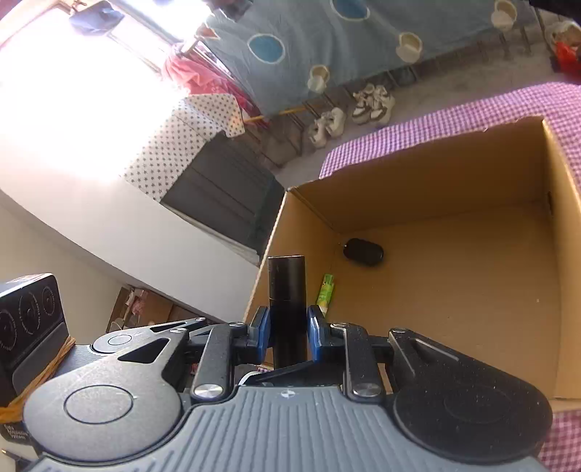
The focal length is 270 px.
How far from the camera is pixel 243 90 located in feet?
4.91

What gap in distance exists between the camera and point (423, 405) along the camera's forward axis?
0.05 m

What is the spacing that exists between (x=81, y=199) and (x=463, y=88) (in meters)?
1.61

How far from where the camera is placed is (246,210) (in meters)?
1.24

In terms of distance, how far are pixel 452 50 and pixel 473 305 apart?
53.12 inches

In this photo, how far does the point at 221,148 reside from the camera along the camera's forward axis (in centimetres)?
114.2

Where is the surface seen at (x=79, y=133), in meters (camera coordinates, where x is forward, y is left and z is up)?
(1.116, 1.212, 0.667)

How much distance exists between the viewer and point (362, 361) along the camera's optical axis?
0.229 feet

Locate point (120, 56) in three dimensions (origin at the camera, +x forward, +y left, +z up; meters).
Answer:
(1.291, 1.201, 1.373)

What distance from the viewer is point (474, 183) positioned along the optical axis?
211 mm

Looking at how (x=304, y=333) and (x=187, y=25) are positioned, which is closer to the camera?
(x=304, y=333)

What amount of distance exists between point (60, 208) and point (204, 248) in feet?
1.84

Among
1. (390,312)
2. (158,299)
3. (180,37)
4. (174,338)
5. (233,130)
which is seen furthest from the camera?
(180,37)

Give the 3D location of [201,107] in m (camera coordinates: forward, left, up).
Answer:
(1.054, 0.388, 0.630)

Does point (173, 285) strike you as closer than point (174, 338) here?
No

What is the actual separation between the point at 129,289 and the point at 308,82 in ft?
4.71

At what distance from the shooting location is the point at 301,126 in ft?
5.39

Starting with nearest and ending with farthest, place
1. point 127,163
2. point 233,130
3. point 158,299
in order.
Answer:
point 127,163, point 158,299, point 233,130

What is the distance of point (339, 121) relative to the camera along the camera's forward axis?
138.2 centimetres

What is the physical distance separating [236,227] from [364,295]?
3.169ft

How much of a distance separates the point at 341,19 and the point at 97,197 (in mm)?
1290

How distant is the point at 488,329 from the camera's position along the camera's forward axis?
0.19 metres
